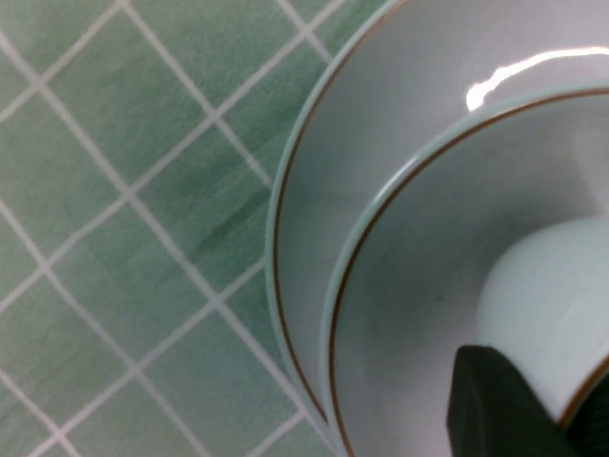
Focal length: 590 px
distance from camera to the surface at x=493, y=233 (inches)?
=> ~6.9 in
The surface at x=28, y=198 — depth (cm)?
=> ~20.8 cm
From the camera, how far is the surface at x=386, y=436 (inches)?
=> ~7.1 in
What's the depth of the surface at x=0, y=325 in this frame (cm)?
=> ~21.3 cm
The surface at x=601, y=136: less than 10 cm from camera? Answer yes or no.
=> no
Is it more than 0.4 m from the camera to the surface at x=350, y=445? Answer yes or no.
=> no
